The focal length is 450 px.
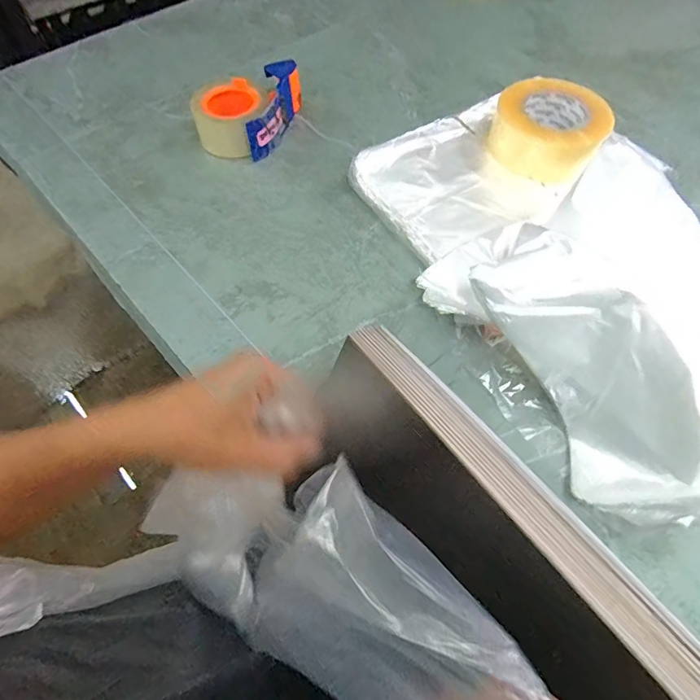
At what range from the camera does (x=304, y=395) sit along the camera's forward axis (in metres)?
0.253

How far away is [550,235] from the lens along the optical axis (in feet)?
1.276

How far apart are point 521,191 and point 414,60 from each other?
397 millimetres

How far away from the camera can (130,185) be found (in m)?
0.587

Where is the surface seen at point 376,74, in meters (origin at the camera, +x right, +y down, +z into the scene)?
(0.043, -0.452, 0.746)

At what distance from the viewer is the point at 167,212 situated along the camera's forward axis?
1.868 ft

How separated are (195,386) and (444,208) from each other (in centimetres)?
38.4

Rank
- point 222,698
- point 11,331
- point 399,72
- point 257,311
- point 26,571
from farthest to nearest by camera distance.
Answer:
point 11,331, point 399,72, point 257,311, point 222,698, point 26,571

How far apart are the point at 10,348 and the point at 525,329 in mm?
1770

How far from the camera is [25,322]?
1585 mm

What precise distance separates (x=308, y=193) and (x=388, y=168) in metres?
0.107

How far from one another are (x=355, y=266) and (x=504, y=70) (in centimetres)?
54.0

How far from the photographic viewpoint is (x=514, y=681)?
0.161 m

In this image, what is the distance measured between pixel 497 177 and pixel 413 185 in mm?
106

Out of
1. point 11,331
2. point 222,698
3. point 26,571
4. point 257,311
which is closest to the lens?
point 26,571

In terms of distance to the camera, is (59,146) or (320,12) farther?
(320,12)

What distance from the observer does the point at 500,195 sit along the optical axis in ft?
1.755

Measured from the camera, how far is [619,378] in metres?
0.371

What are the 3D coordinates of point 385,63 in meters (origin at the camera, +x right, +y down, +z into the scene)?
(0.060, -0.483, 0.766)

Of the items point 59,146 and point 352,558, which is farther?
point 59,146

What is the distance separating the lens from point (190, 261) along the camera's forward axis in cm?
52.8

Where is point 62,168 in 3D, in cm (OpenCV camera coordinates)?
(-38.4, -24.3, 60.6)

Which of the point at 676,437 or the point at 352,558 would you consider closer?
the point at 352,558
